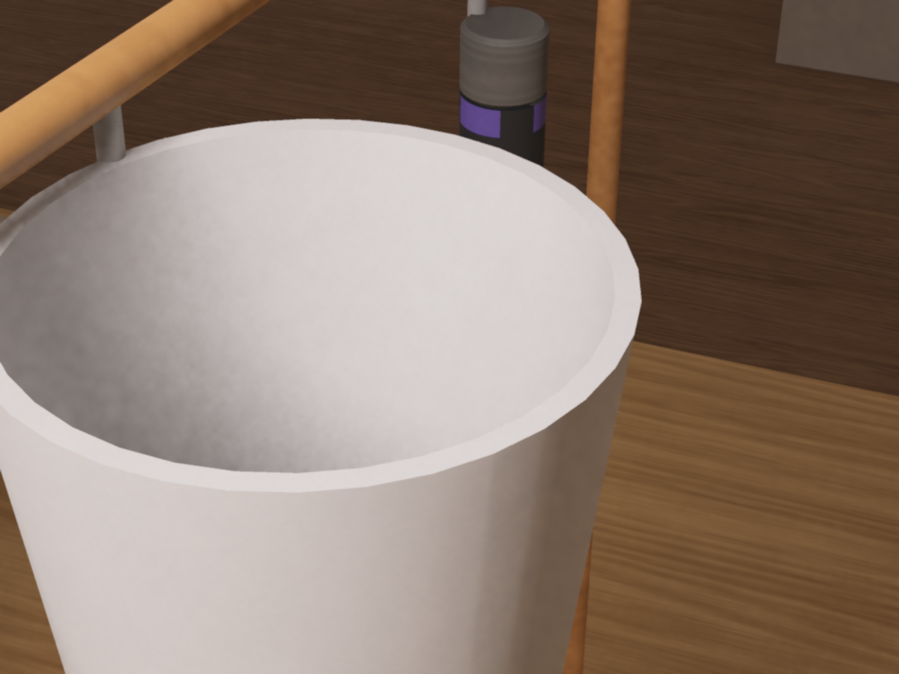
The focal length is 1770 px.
- Find out if point column 283, row 19 is farther than 200 inches from the camera
Answer in JSON.
- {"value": false}
- Find out if point column 425, row 561 is farther than 10 inches from the camera
Answer in JSON.
- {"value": false}
- Find out if point column 615, row 457 is farther than 73 inches from the camera
Answer in JSON.
- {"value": false}
- Find out if point column 462, row 322 is farther than 5 inches from the camera
Answer in JSON.
- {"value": true}
- Find out if point column 642, row 279 is farther than 200 inches from the camera
Answer in JSON.
- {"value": false}
